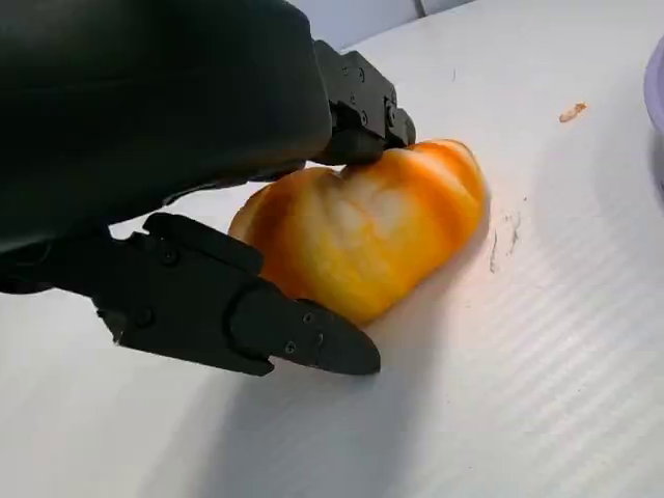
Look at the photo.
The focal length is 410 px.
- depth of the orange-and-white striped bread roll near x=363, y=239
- The estimated depth of the orange-and-white striped bread roll near x=363, y=239 from the camera is 0.137 metres.
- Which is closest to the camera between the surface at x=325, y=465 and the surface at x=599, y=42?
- Measured from the camera, the closer of the surface at x=325, y=465 and the surface at x=599, y=42 is the surface at x=325, y=465.
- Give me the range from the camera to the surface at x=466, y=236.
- The z-distance from the camera to the surface at x=466, y=236 is 0.152 metres.
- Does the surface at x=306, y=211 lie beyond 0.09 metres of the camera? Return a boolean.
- True
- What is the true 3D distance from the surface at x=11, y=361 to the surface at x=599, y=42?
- Measured in 3D, the distance from the surface at x=11, y=361 to the surface at x=599, y=42 is 0.429 metres.
